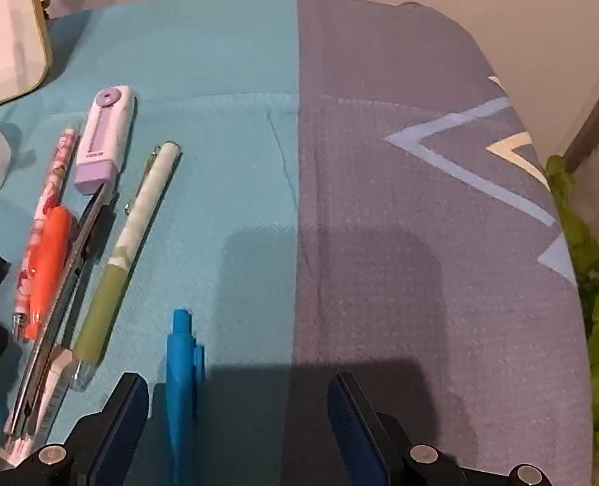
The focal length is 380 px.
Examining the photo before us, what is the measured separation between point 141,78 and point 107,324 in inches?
7.00

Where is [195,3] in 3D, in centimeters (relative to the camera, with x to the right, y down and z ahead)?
(-8.7, -23.0, 30.0)

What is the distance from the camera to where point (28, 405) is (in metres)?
0.11

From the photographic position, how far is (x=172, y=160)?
7.17 inches

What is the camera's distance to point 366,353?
5.65 inches

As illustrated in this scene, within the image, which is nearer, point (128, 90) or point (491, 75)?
point (128, 90)

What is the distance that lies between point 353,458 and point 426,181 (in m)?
0.14

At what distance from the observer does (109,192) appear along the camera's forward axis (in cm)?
17.1

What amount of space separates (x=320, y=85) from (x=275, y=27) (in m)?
0.09

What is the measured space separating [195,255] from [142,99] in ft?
0.41

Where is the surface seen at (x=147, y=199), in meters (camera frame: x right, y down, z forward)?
(-0.069, -0.021, 0.167)

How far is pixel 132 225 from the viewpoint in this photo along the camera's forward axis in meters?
0.16

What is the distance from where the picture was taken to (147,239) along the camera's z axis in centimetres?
16.4

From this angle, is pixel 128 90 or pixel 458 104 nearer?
pixel 128 90

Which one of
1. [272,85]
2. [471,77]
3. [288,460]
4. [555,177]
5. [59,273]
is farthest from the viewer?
[555,177]

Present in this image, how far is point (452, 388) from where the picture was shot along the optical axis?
138 mm

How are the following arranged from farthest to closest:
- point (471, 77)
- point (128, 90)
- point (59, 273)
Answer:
point (471, 77) > point (128, 90) > point (59, 273)

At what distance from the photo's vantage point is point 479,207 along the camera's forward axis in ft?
0.61

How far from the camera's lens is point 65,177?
0.599 feet

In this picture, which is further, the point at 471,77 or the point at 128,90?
the point at 471,77

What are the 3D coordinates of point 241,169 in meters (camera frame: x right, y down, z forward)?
(-0.028, -0.037, 0.187)

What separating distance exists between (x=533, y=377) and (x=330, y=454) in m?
0.10

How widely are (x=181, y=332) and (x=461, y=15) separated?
57.5 cm
